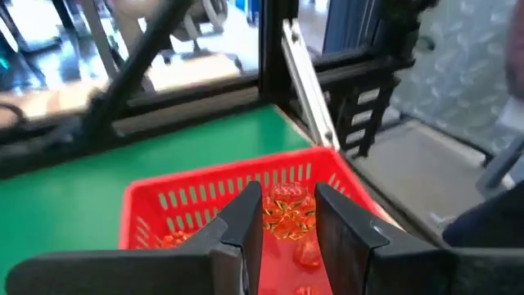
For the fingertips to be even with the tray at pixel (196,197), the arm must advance 5 centimeters.
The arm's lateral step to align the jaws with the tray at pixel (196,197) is 5 centimeters left.
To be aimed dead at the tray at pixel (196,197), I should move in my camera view down.
